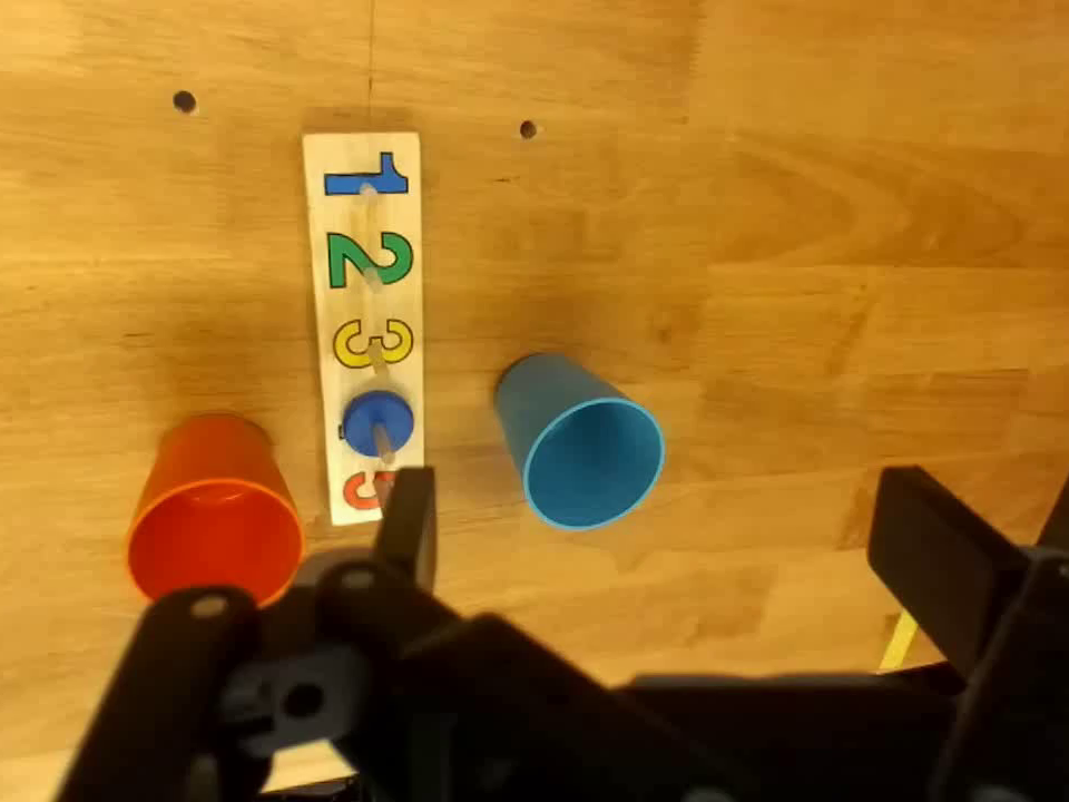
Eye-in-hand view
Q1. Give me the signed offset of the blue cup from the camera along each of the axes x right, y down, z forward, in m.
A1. (0.045, 0.033, 0.462)

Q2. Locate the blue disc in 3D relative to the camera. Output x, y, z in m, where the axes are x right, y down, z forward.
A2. (-0.074, 0.004, 0.433)

